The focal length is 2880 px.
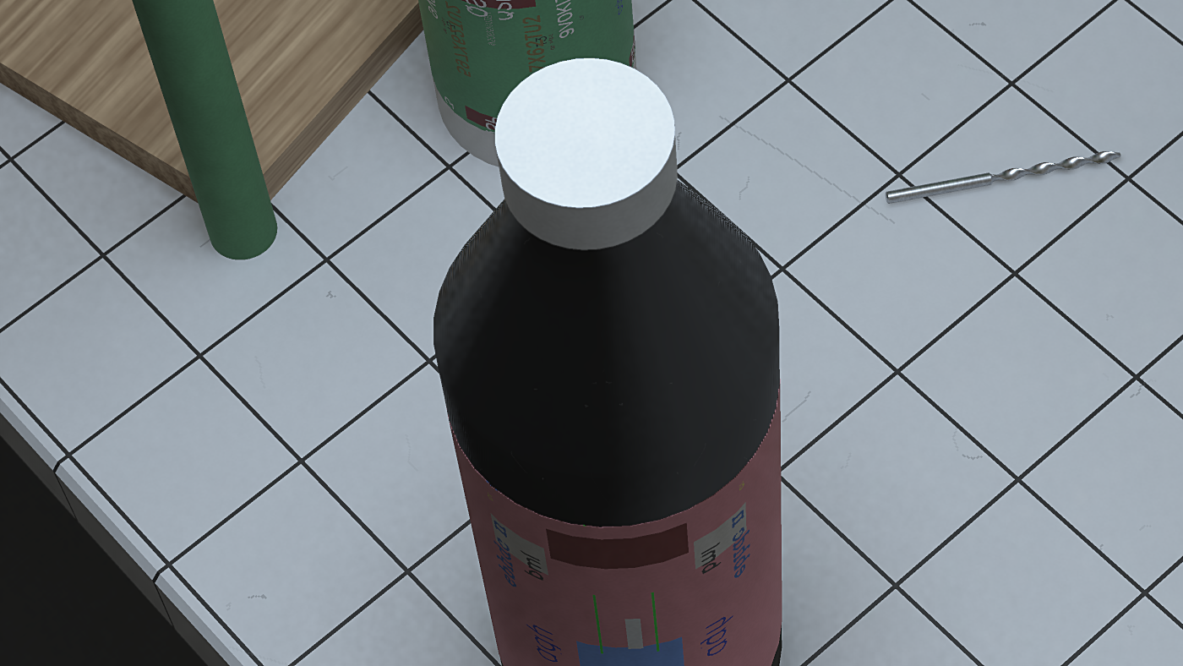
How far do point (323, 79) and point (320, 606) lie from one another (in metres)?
0.141

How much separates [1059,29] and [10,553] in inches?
33.33

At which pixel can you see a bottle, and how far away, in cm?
(614, 391), 50.5 cm

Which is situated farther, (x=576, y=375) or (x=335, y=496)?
(x=335, y=496)

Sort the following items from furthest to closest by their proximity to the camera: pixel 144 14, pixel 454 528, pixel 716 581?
1. pixel 454 528
2. pixel 144 14
3. pixel 716 581

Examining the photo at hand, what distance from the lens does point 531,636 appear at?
0.592 meters

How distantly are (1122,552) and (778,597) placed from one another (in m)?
0.092

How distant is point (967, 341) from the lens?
2.260 feet

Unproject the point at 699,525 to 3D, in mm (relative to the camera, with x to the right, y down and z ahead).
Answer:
(20, 36, 541)

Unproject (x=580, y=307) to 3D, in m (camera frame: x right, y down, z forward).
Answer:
(-0.002, -0.004, 0.495)

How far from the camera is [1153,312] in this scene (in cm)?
69.0

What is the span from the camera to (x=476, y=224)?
0.714 metres

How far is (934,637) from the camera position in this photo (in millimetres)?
650

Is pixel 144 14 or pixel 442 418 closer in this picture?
pixel 144 14

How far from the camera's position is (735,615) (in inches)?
23.10

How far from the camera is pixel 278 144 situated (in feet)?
2.348

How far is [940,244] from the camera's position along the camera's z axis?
703mm

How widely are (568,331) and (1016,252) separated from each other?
0.230 m
